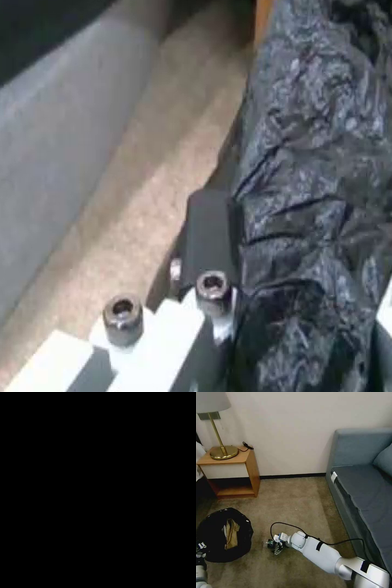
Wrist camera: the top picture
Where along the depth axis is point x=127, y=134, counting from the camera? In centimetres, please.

That's 74.3 cm.

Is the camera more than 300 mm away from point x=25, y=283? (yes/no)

Yes

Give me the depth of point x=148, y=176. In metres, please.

That's 0.683 m.

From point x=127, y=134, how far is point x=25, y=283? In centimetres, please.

I'd say 26.4 cm.

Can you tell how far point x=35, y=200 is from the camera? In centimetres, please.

Close to 53.3 cm.

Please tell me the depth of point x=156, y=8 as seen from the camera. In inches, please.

33.7 in, roughly.

